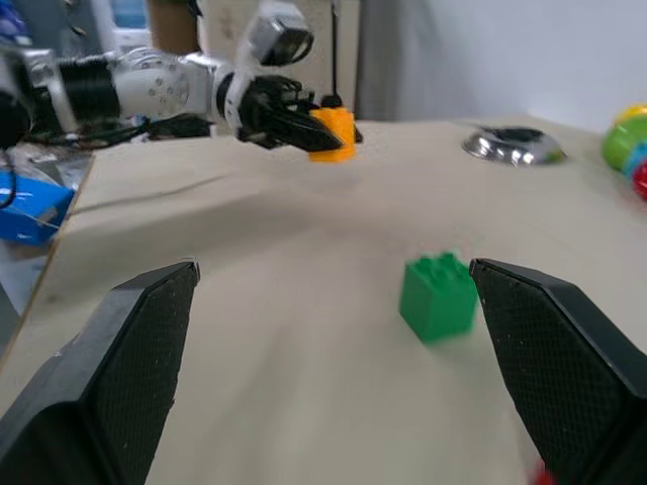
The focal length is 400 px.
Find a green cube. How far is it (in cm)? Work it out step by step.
Position in the image: (439, 290)
Endpoints: (426, 256), (447, 336)
Apparent size = sqrt((447 - 426)^2 + (336 - 256)^2) = 83 px
Physical size: about 5.1 cm
Depth = focal length * physical size / apparent size = 400 * 5.1 / 83 = 24.6 cm
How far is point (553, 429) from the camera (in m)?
0.071
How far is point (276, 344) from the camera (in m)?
0.244
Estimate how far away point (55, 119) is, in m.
0.325
